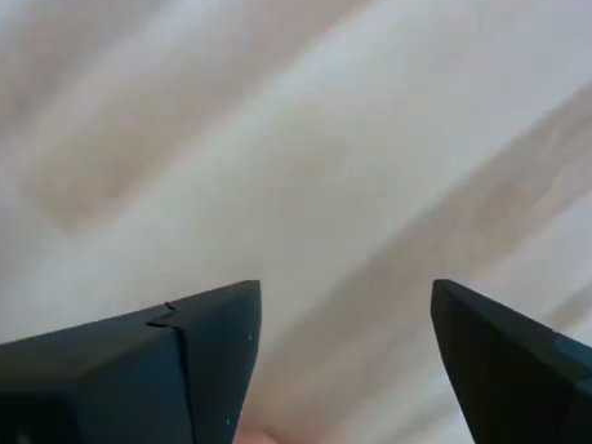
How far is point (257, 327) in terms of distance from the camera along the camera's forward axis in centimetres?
10.1

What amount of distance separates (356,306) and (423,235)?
47 mm

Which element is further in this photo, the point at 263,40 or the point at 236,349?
the point at 263,40

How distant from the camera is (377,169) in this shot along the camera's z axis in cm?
18.6

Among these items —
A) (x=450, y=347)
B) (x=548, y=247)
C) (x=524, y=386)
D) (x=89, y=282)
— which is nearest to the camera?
(x=524, y=386)

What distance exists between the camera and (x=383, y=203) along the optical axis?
19.1 cm

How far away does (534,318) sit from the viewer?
216 mm

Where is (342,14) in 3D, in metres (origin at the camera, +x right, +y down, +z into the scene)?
(0.019, -0.084, 0.169)

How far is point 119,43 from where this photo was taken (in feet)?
0.534

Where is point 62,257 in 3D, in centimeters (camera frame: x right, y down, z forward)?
(-10.0, 1.5, 18.1)

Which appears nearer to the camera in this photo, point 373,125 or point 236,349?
point 236,349

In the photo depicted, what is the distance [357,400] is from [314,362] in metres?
0.034

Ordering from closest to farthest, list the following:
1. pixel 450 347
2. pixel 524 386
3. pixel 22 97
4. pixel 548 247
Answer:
pixel 524 386
pixel 450 347
pixel 22 97
pixel 548 247

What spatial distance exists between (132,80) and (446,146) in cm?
13.6

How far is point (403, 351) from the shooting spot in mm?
212

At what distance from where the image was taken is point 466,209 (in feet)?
0.643

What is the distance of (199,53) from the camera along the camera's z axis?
167 millimetres

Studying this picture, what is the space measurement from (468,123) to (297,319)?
12.0 centimetres

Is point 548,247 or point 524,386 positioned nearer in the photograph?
point 524,386

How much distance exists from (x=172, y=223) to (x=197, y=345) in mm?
118

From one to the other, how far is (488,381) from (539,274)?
0.159 meters

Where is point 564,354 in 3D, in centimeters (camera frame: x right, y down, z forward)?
(4.3, 2.1, 6.5)

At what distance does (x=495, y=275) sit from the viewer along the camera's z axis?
0.207m
